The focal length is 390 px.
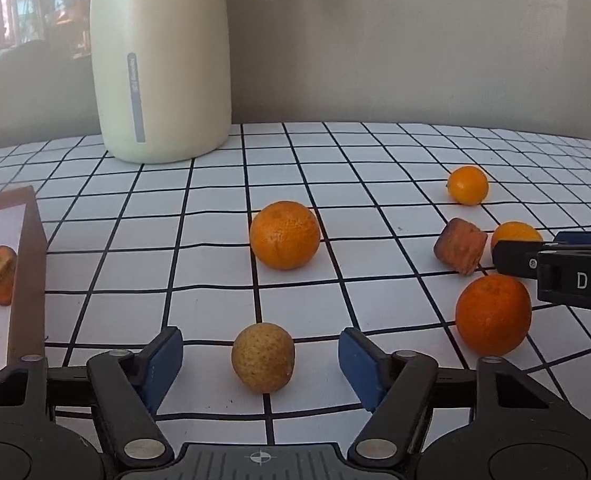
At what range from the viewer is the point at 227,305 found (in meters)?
0.199

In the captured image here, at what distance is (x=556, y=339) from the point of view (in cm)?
18.1

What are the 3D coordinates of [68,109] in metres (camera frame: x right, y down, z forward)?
(-0.282, -0.167, 0.421)

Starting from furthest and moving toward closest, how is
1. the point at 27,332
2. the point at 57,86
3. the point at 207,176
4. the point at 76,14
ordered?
the point at 57,86 > the point at 76,14 > the point at 207,176 > the point at 27,332

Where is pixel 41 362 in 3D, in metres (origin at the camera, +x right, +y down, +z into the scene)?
(-0.062, 0.031, 0.080)

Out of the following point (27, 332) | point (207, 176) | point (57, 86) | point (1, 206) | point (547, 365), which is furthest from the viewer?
point (57, 86)

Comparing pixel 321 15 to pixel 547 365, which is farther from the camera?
pixel 321 15

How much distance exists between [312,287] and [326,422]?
0.082 m

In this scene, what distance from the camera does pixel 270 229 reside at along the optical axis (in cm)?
21.0

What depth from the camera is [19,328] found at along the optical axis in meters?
0.130

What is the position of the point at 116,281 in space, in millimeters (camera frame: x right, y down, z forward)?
(-102, 24, 209)

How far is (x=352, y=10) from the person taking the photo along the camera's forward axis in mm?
410

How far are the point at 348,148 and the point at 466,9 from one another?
275mm

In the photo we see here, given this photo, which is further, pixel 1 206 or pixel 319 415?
pixel 1 206

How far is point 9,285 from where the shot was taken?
0.176 m

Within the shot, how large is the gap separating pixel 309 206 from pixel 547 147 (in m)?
0.386

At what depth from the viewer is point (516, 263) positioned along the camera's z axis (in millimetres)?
184

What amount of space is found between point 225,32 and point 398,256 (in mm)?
253

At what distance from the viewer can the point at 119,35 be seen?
0.273 m

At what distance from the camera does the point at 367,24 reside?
42.2cm

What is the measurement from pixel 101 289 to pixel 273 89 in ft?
1.103

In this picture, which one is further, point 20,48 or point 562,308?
point 20,48

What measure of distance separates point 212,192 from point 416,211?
0.155 meters
